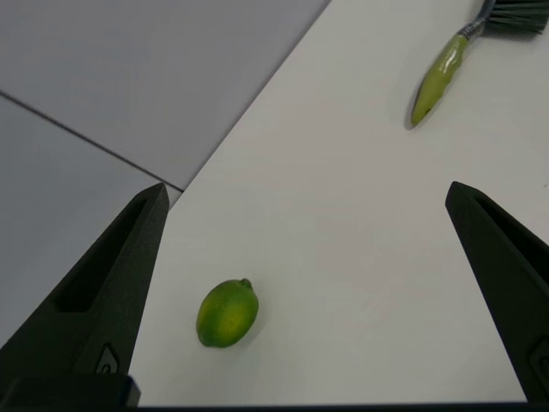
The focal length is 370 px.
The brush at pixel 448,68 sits 43.1 cm from the camera.
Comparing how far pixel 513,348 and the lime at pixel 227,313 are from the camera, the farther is the lime at pixel 227,313.
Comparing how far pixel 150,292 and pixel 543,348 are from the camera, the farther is pixel 150,292.
